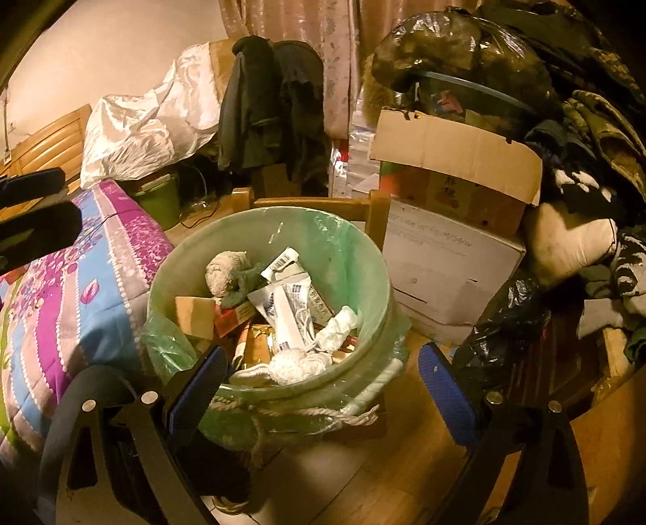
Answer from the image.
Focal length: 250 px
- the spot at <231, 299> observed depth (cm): 27.5
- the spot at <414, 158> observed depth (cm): 45.2
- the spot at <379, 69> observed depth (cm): 42.9
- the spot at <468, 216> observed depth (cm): 53.2
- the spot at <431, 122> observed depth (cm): 41.9
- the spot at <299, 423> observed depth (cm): 15.0
